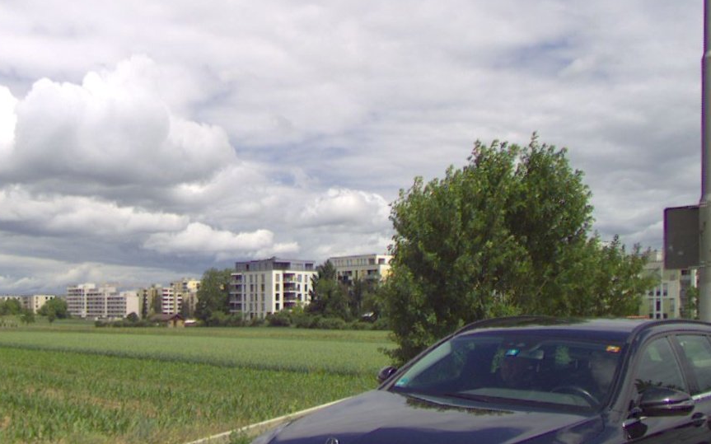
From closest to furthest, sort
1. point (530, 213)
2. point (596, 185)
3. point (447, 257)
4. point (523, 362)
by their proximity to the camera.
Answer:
point (523, 362), point (447, 257), point (530, 213), point (596, 185)

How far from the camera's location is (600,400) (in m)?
4.73

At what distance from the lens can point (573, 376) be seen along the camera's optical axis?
712 centimetres

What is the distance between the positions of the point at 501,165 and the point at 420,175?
1.72 m

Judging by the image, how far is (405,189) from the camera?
12424mm

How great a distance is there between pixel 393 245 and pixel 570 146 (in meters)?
2.50

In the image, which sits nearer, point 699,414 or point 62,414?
point 699,414

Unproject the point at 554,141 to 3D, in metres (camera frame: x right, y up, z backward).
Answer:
(2.51, 0.98, -11.63)

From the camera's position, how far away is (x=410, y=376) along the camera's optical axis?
5593 mm

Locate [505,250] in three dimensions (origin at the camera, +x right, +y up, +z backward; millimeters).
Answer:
(1832, -362, -10913)

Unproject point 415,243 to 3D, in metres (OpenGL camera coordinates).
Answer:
(0.75, -0.28, -11.21)

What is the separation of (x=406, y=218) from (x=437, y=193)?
1280 millimetres

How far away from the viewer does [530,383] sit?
5.93 metres

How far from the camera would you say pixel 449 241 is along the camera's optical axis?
34.6 feet

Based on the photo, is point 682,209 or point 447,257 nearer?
point 447,257

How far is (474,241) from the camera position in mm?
10658

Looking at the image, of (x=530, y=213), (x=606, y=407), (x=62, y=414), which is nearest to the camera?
(x=606, y=407)

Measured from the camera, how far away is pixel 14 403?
21924mm

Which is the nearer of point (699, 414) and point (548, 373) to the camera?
point (699, 414)

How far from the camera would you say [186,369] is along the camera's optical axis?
35347 millimetres

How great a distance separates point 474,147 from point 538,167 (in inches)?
34.9

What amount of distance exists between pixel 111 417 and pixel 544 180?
1202 centimetres

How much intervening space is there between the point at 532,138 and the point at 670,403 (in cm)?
684
